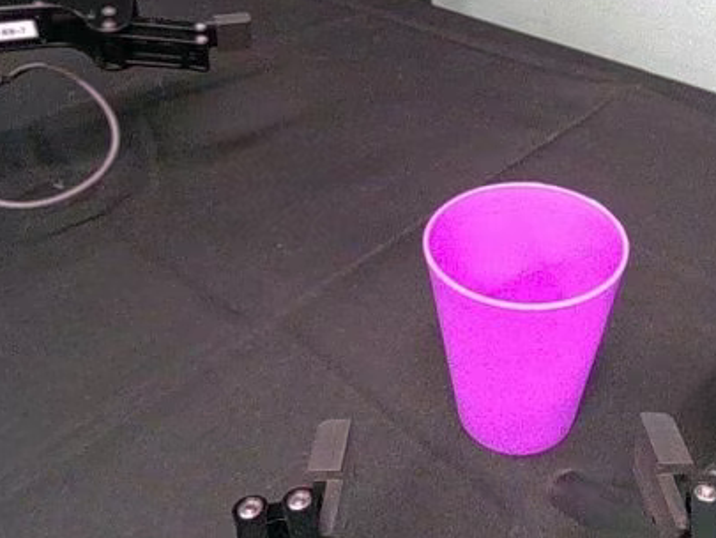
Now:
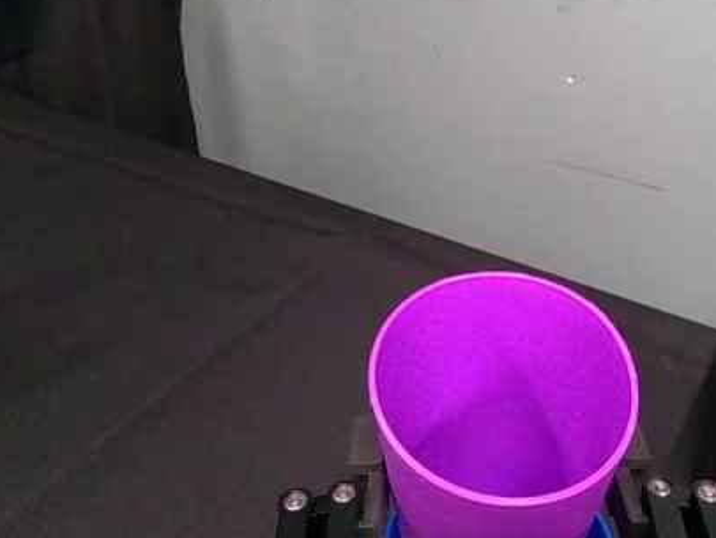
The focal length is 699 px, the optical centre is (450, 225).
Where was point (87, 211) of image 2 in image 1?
[362, 51]
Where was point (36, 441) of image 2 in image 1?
[354, 223]
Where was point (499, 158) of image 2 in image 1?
out of view
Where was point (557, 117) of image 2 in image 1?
out of view
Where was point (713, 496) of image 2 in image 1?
on the gripper
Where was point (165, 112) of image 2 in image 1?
out of view
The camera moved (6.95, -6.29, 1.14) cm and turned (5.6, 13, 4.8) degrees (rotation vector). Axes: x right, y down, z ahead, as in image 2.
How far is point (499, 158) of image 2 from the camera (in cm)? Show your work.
Same point in image 1: out of view, so can't triangulate
Estimated depth ≈ 76.6 cm
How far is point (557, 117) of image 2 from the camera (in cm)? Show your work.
Same point in image 1: out of view, so can't triangulate
Estimated depth ≈ 70.7 cm
